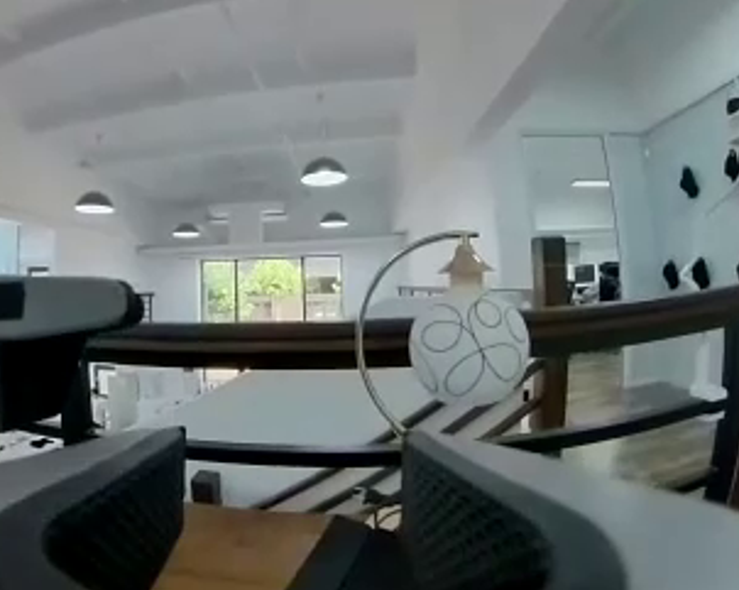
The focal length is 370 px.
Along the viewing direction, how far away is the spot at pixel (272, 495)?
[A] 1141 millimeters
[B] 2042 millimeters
B
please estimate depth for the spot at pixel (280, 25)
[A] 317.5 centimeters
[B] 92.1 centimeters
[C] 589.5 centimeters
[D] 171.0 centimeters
A
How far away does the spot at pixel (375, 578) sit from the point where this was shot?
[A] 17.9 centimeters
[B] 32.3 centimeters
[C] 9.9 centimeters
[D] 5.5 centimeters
B
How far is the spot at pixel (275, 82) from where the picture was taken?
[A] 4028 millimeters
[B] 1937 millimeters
A
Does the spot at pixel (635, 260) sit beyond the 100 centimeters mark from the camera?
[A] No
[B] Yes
B
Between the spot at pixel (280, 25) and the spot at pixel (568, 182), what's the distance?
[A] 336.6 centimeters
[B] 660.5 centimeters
A
